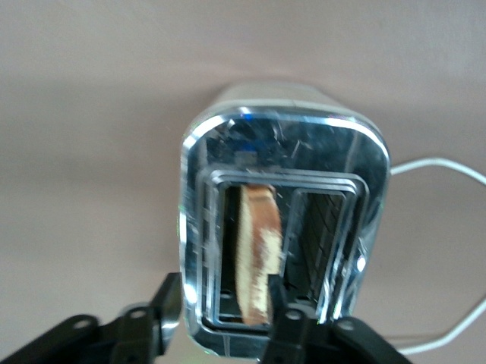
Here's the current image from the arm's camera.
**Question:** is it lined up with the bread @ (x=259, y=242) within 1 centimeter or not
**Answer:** no

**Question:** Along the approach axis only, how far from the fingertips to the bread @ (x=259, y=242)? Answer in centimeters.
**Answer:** 2.5

